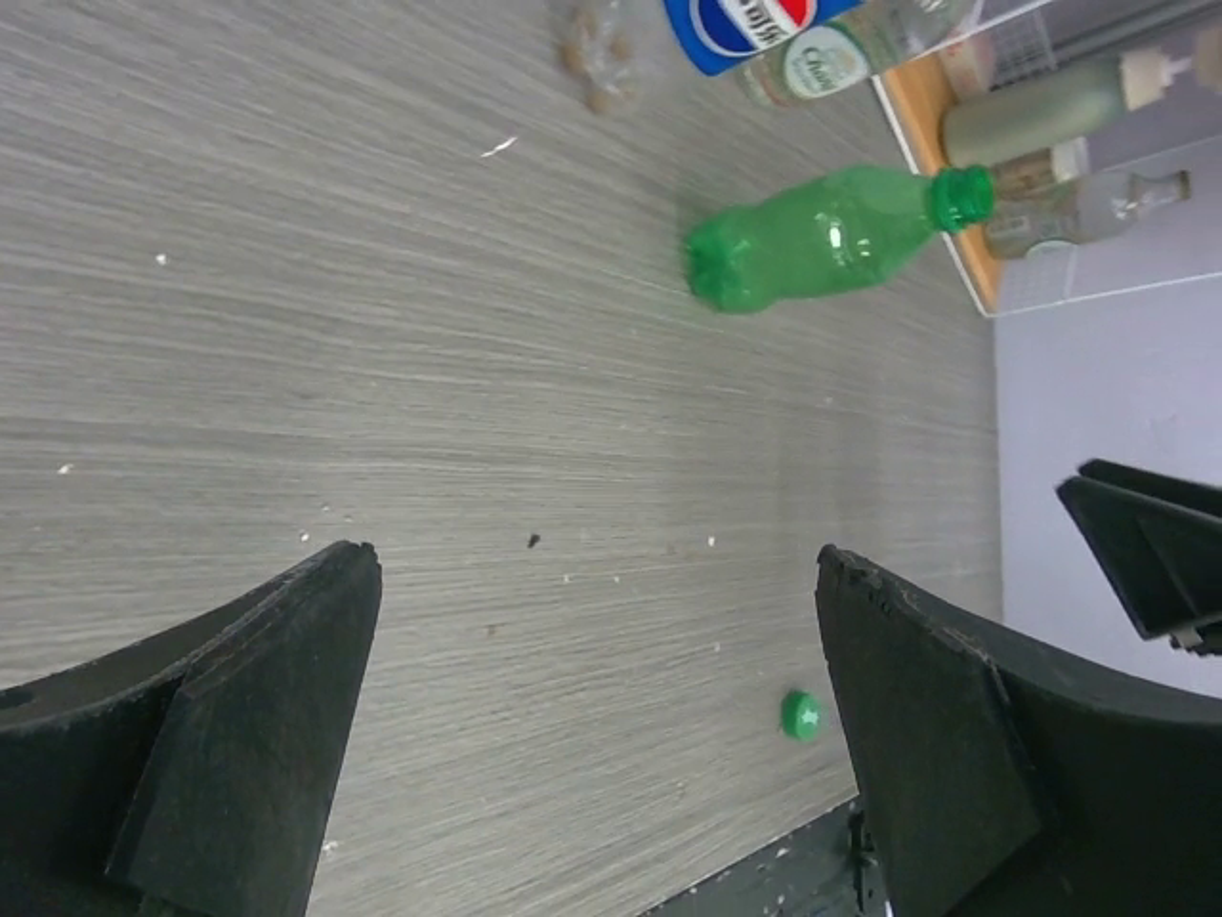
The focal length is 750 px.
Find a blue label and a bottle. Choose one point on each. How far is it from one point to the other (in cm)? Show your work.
Blue label: pixel (718, 33), depth ~ 32.3 cm
Bottle: pixel (842, 230), depth ~ 36.5 cm
Difference in the image plane ~ 9.8 cm
Depth difference = 36.5 - 32.3 = 4.2 cm
Total distance = sqrt(difference in the image plane**2 + depth difference**2) = sqrt(9.8**2 + 4.2**2) = 10.7 cm
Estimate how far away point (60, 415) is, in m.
0.219
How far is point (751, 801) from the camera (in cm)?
45.4
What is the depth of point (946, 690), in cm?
9.2
